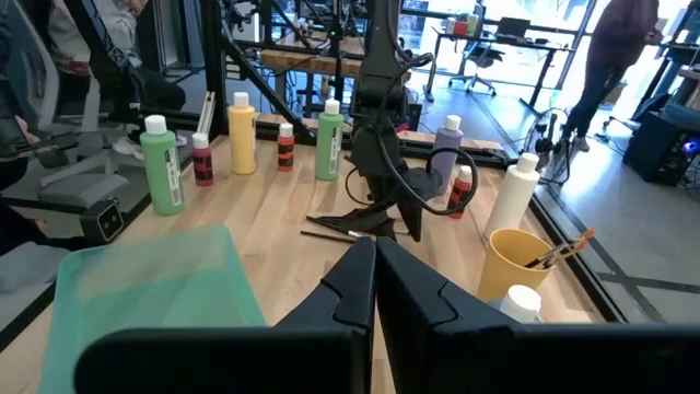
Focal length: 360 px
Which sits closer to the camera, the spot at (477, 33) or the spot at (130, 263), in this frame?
the spot at (130, 263)
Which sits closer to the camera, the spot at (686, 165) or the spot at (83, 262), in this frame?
the spot at (83, 262)
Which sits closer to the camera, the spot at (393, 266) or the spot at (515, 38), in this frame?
the spot at (393, 266)
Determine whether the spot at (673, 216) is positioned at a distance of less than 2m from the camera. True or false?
false
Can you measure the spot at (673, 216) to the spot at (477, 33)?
Somewhere around 2.32m.
